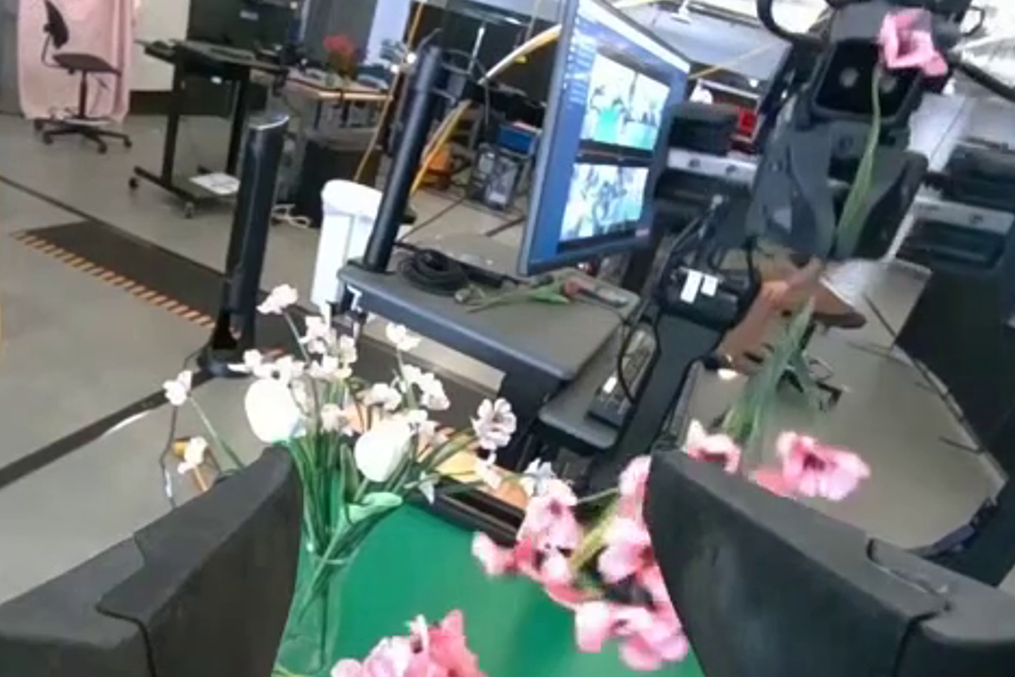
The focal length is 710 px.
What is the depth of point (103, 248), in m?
3.407
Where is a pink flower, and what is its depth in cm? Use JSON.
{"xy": [903, 37], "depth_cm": 32.7}
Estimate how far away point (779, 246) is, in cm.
35.5
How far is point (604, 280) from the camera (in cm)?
154.9
